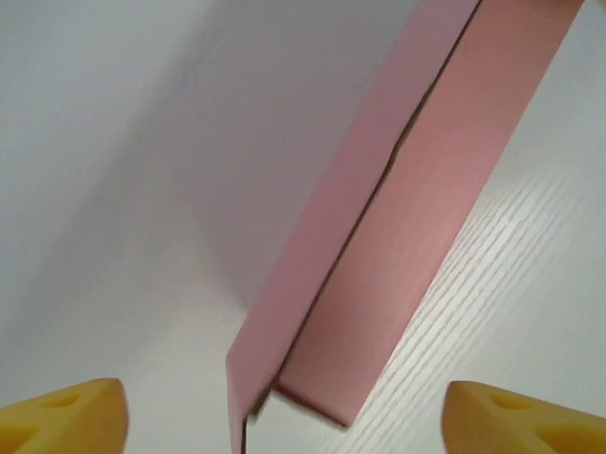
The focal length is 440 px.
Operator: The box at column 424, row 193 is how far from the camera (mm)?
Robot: 127 millimeters
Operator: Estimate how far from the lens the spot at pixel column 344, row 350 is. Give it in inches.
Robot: 4.9 inches
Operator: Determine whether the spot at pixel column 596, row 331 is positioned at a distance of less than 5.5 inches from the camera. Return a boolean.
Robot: false
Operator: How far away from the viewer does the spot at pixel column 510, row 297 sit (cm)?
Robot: 23.9 centimeters
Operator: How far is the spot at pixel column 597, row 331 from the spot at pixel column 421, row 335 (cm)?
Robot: 10.1 centimeters
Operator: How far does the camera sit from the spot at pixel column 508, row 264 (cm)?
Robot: 23.9 centimeters
